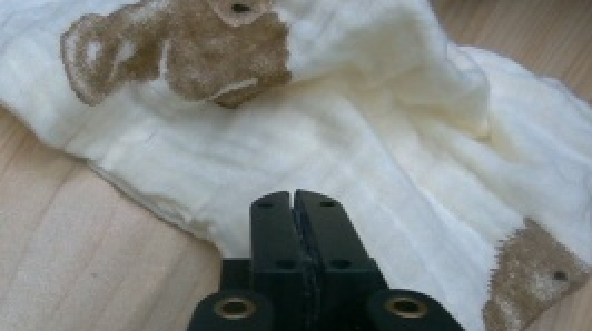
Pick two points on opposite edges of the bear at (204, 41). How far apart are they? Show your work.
Actual span ≈ 5.7 cm
Edges: (61, 41), (285, 41)
Apparent span = 285 − 61 = 224 px
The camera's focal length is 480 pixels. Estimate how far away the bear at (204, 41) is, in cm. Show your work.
Depth = focal length × actual span / apparent span = 480 × 5.7 / 224 = 12.2 cm
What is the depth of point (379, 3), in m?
0.118
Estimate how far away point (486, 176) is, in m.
0.130
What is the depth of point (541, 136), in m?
0.138
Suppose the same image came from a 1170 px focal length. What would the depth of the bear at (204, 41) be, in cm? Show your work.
Depth = focal length × actual span / apparent span = 1170 × 5.7 / 224 = 29.8 cm
